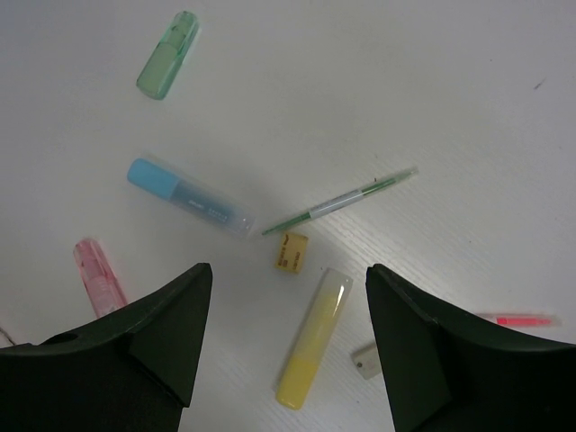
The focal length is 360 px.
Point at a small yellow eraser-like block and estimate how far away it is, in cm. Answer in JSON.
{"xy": [292, 243], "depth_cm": 29.8}
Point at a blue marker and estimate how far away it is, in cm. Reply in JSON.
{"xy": [157, 180], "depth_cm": 30.7}
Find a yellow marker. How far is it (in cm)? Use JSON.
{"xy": [302, 364], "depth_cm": 29.2}
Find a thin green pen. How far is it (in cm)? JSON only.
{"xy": [355, 195], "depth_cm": 30.7}
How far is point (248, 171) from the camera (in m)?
0.317
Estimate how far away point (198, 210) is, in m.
0.307
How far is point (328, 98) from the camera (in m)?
0.316
